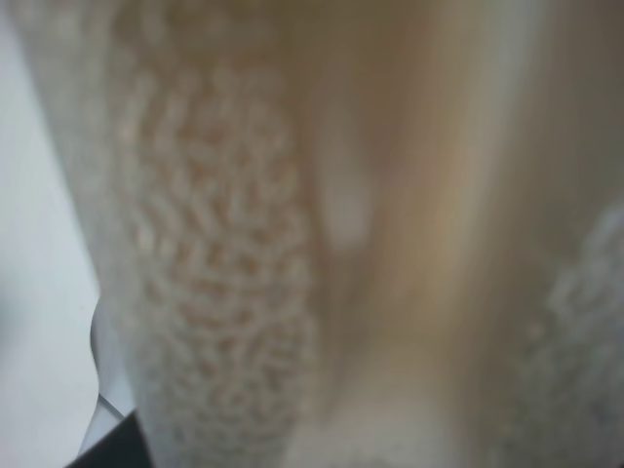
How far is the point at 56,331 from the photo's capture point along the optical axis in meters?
0.248

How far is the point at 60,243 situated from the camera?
0.229 metres

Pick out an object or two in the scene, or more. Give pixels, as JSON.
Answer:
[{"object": "blurred clear bottle", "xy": [224, 253]}]

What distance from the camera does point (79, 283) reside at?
24.6 centimetres

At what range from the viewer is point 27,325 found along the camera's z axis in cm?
23.4
